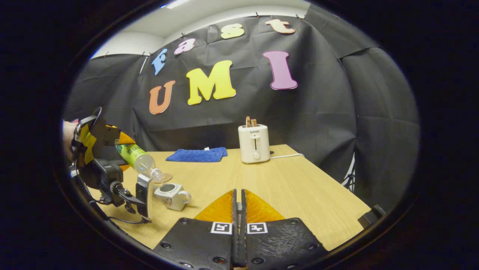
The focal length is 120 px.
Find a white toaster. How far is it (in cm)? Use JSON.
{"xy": [253, 134], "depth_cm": 46.6}
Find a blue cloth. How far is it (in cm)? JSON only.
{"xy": [187, 156], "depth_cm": 62.3}
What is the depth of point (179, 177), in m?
0.38
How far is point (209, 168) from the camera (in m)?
0.47
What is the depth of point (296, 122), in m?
0.64
